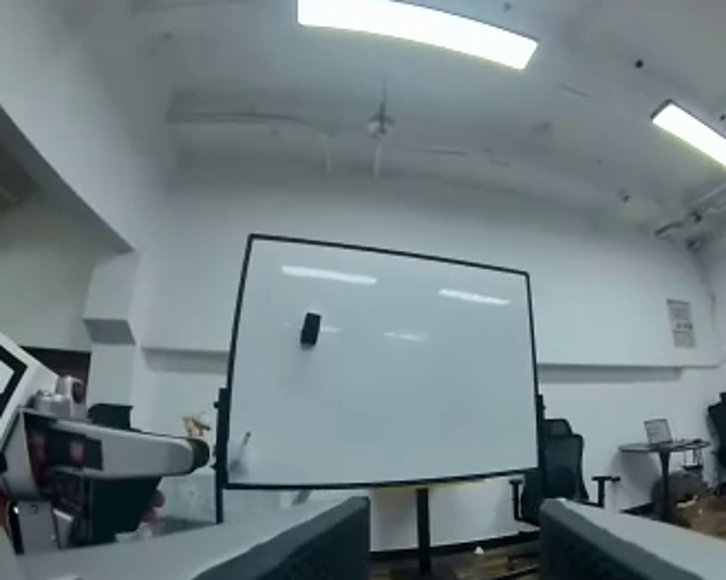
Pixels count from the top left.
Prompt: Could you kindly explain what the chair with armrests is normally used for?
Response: It is normally used for sitting on, often while working at a desk.

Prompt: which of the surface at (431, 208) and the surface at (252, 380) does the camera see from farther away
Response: surface at (431, 208)

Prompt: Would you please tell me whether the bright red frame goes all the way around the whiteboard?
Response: The whiteboard's frame is actually black, not bright red, and it goes all the way around.

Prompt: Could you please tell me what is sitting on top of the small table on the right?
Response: An open laptop.

